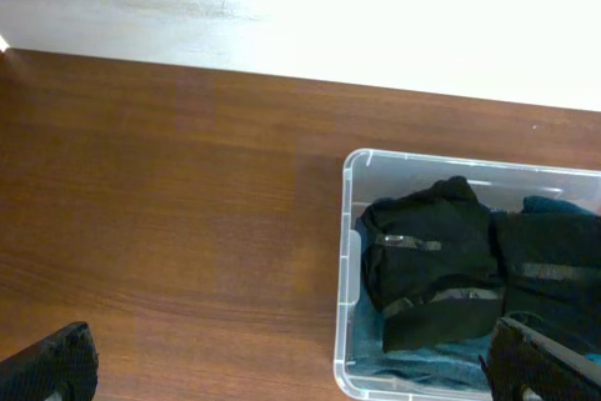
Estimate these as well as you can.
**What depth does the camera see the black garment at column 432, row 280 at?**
It's roughly 446 millimeters from the lens.

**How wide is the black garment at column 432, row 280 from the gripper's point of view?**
The black garment at column 432, row 280: about 145 millimeters.

